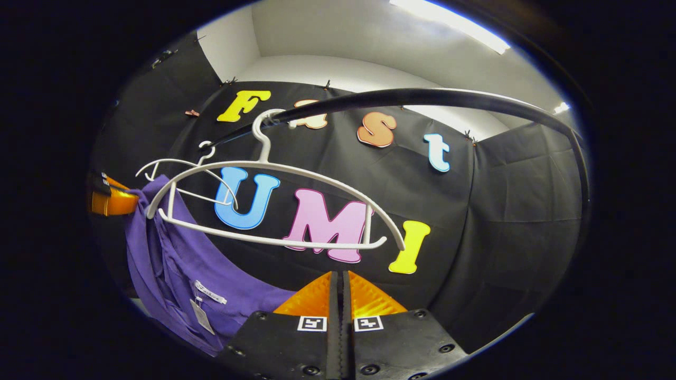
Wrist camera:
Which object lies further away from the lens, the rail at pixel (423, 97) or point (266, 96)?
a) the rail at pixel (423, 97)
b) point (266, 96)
b
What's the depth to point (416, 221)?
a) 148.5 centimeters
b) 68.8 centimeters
b
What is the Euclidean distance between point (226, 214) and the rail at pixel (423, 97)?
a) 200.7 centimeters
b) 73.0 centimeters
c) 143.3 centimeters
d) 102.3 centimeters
b
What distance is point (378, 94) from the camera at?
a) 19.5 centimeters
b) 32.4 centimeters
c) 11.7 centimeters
c
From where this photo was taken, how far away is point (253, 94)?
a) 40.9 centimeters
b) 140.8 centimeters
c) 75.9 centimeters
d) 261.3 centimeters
c
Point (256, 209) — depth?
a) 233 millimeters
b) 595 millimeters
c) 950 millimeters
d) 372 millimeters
b
